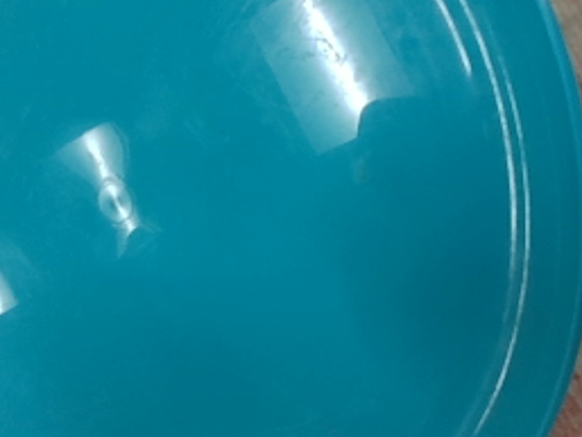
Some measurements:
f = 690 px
please estimate depth for pixel (492,397)
In cm, please. Just the number.
11.3
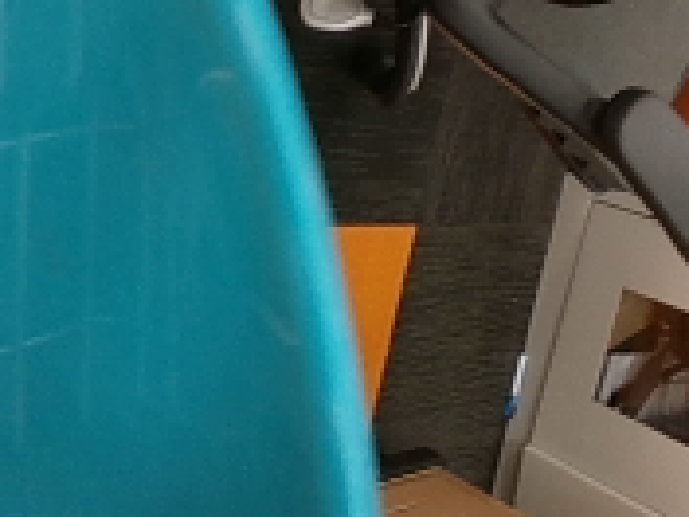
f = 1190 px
please estimate depth for pixel (546,213)
In cm, please. Just the number.
195.2
